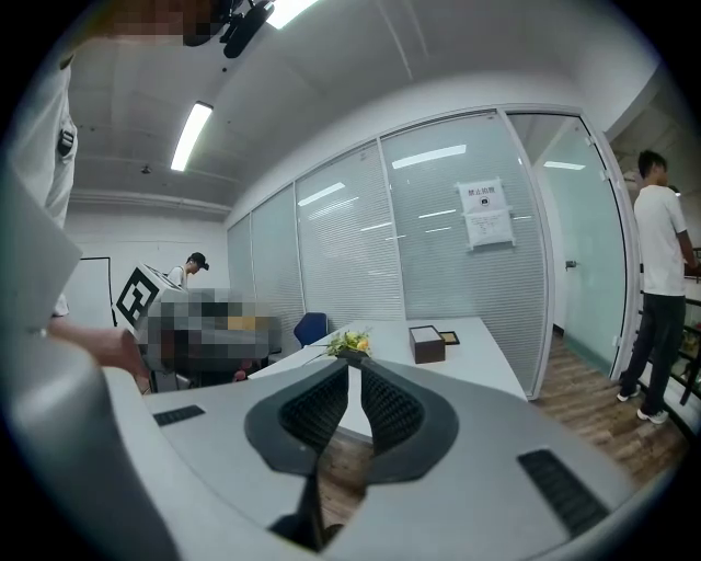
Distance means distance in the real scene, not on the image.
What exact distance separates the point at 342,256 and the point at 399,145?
1.142 m

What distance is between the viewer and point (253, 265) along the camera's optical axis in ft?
7.755

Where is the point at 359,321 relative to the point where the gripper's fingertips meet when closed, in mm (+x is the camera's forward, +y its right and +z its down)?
(1270, 55, 304)

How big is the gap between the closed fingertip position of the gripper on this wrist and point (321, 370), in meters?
0.020

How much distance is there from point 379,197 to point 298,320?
158.4cm

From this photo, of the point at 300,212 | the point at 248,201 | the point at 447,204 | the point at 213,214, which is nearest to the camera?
the point at 447,204

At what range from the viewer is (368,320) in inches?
54.45

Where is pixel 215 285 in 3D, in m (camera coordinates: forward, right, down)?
(2.726, -2.749, 0.121)

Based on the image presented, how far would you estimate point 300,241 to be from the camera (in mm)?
1795

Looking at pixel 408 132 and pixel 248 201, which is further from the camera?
pixel 248 201

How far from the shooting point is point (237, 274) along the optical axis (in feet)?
8.903

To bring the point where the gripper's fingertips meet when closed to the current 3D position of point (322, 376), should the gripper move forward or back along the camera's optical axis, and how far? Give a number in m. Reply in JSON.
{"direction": "back", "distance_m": 0.022}

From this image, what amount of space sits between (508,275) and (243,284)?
11.221 feet

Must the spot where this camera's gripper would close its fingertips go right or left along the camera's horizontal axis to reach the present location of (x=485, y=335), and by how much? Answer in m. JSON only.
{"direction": "right", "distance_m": 0.698}

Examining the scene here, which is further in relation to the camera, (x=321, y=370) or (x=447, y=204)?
(x=447, y=204)

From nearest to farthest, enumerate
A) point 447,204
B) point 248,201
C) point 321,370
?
point 321,370, point 447,204, point 248,201

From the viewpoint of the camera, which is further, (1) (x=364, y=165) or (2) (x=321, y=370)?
(1) (x=364, y=165)

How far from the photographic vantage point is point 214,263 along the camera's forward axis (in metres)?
2.755

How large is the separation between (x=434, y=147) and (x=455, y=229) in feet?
2.347

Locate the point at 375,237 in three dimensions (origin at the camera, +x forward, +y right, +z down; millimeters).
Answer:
(1364, 177, -354)

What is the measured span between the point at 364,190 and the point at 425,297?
1059mm

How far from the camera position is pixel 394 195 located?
4.135 feet

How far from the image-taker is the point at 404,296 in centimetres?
127.8

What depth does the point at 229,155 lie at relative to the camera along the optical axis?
1887mm

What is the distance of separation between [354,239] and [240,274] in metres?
2.363

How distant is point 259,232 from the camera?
7.404 ft

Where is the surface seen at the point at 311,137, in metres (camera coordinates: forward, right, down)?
(1.656, -0.527, -1.759)
